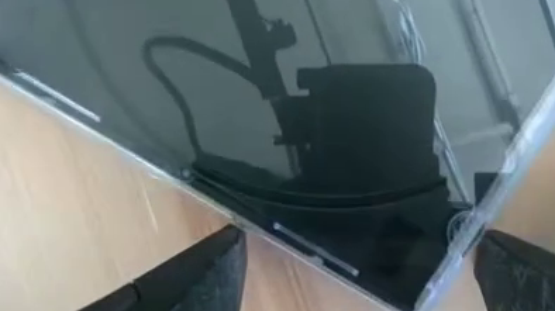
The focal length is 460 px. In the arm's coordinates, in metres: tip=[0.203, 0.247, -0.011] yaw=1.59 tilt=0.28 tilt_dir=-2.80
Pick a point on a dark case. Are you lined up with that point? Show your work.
Dark case: pixel (299, 76)
Going straight down, the gripper lands at: (372, 251)
Gap right in the image ≈ -0.017 m
Gap up in the image ≈ 0.040 m
Image right, in the arm's axes = (cos(yaw), sin(yaw)) = (cos(1.59), sin(1.59)) = (-0.019, 1.000)
Image up, in the arm's axes = (-sin(yaw), cos(yaw)) = (-1.000, -0.019)
Move = gap right × image right + gap up × image up = -0.017 × (-0.019, 1.000) + 0.040 × (-1.000, -0.019) = (-0.040, -0.018) m
Goal = tip + move = (0.203, 0.247) + (-0.040, -0.018) = (0.163, 0.229) m
Distance to move = √((-0.040)² + (-0.018)²) = 0.044 m
Lined up (within 0.02 m)? 0.044 ≥ 0.02, so no
